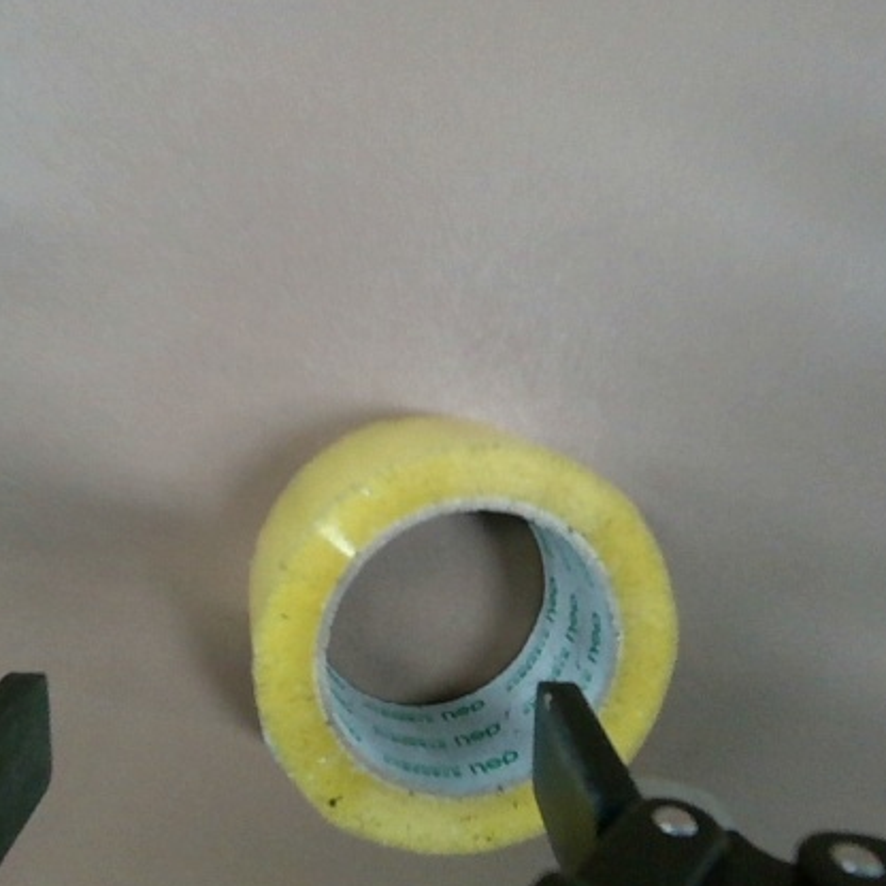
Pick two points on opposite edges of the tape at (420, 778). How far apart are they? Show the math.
Real span ≈ 10.5 cm
Edges: (254, 645), (673, 622)
Apparent span = √((673 - 254)² + (645 - 622)²) = 420 px
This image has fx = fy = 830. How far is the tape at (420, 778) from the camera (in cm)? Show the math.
Depth = focal length × real span / apparent span = 830 × 10.5 / 420 = 20.8 cm
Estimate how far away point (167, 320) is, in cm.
23.0
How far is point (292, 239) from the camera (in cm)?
23.2
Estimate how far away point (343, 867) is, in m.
0.259
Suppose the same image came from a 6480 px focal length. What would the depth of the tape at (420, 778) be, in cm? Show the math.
Depth = focal length × real span / apparent span = 6480 × 10.5 / 420 = 162.0 cm
